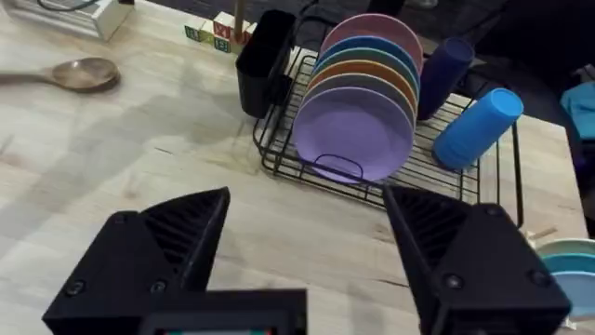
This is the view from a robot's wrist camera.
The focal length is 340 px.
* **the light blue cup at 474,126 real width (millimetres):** 68
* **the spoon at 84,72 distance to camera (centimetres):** 57.6
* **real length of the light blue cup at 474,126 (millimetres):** 158
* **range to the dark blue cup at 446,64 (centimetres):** 53.0
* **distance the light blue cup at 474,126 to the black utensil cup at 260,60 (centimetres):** 34.9
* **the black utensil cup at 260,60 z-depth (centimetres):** 55.5
